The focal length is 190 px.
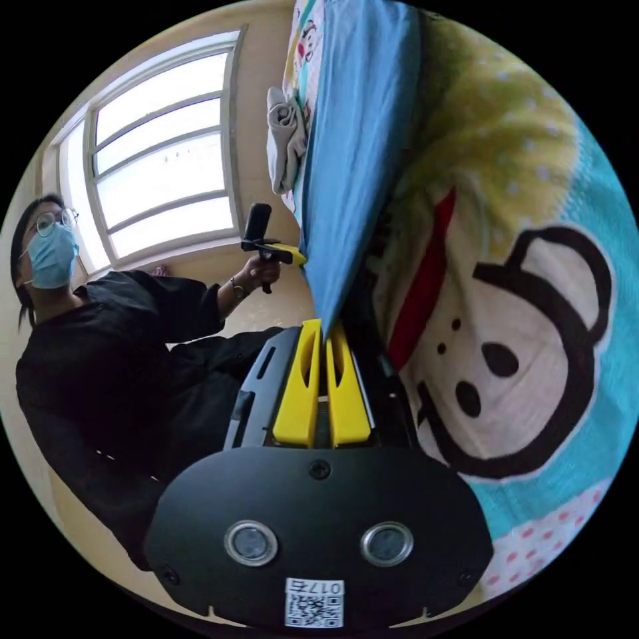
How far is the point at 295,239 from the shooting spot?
1.44m

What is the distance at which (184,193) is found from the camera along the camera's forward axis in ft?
3.23

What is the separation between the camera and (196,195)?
1.02 meters

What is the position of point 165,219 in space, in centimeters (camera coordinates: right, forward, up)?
(-126.4, 106.7, 86.9)

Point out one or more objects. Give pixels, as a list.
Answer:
- jeans (353, 133)
- window (160, 153)
- folded grey garment (285, 136)

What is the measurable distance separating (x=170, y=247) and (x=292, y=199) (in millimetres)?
1417

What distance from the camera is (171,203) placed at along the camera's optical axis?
0.99m

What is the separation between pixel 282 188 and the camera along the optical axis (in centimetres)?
48.6

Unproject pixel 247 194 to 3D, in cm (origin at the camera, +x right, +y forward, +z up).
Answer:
(-49.4, 105.2, 91.0)

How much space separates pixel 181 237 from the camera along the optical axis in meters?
1.21

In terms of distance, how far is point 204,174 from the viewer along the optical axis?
3.065 ft

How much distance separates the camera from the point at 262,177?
38.66 inches
